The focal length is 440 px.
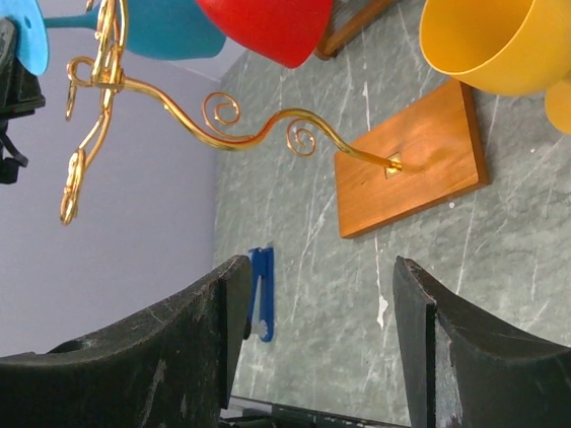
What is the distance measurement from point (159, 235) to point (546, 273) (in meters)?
0.753

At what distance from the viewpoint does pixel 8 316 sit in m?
0.771

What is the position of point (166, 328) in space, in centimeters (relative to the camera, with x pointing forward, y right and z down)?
(8.9, -2.3, 2.2)

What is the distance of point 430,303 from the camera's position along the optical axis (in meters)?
0.094

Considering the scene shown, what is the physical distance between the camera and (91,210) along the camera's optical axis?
87.8 centimetres

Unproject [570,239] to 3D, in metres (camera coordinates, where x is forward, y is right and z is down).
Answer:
(0.331, 0.232, 0.021)

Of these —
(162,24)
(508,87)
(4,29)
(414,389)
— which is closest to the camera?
(414,389)

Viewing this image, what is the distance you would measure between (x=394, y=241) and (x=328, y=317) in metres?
0.155

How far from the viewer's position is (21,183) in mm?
830

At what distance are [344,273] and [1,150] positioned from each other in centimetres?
40.2

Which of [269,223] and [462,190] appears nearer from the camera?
[462,190]

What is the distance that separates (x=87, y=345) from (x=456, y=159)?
397mm

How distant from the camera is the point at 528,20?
0.218 metres

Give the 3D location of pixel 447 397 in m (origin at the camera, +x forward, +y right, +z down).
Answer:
(0.073, 0.028, 0.032)

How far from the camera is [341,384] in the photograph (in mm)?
552

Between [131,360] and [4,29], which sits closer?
[131,360]

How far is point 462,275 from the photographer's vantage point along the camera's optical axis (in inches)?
16.40

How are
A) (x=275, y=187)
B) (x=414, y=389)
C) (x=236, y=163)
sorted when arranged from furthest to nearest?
(x=236, y=163) > (x=275, y=187) > (x=414, y=389)

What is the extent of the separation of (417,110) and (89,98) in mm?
715

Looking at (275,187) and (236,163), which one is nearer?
(275,187)

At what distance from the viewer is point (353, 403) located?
1.730 feet

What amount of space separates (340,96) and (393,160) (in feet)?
0.613

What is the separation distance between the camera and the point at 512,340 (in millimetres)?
72
